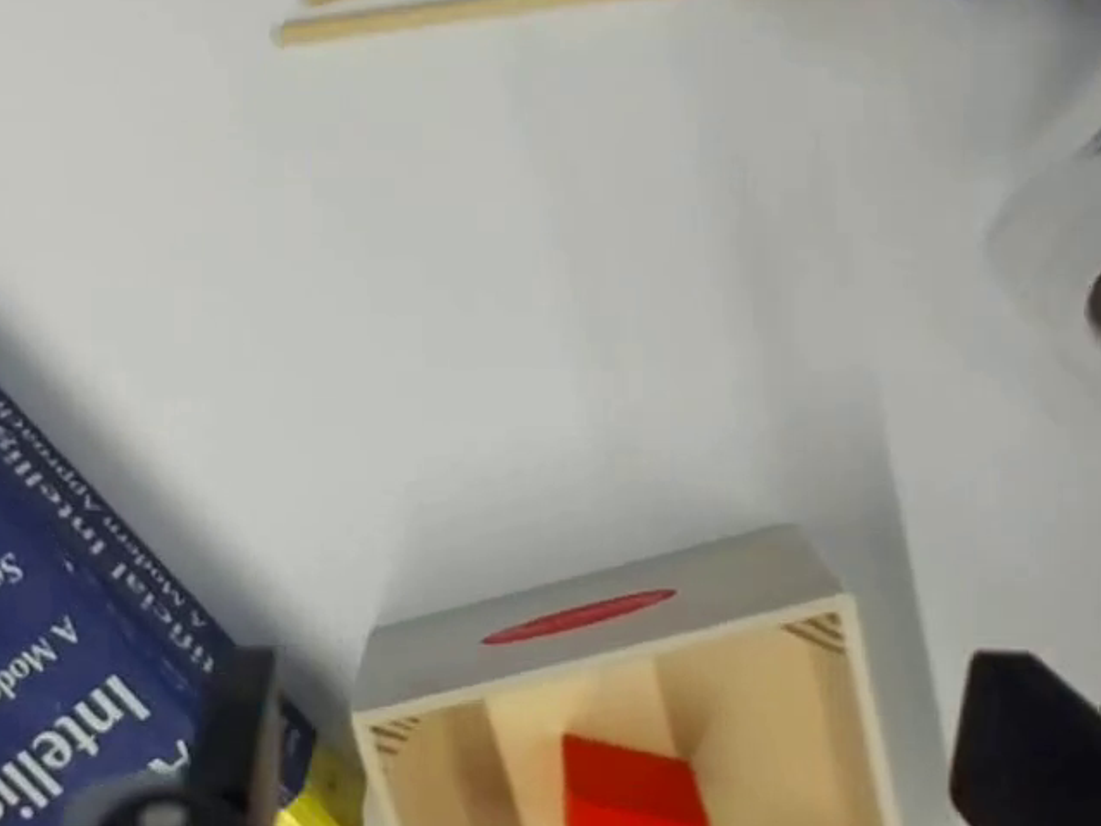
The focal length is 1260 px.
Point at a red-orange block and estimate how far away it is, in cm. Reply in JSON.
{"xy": [633, 818], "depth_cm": 37.4}
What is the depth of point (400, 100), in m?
0.35
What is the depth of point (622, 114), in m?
0.34
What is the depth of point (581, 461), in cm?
37.3
